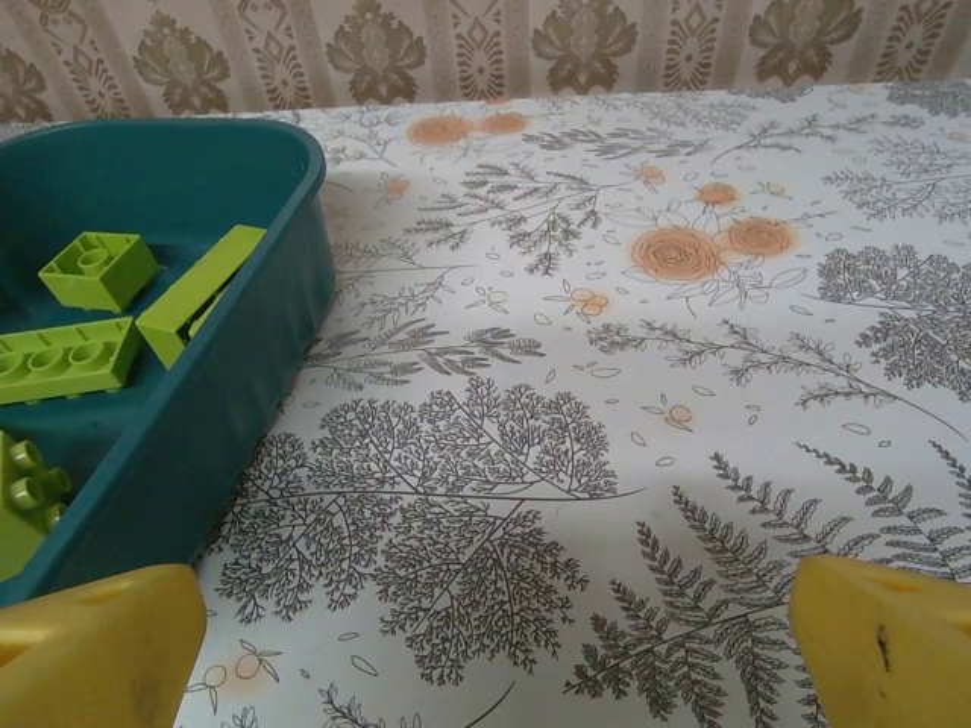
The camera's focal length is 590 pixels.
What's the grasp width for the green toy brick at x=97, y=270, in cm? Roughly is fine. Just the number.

5

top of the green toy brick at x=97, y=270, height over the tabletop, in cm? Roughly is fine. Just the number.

3

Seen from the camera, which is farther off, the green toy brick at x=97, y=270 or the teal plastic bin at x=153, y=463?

green toy brick

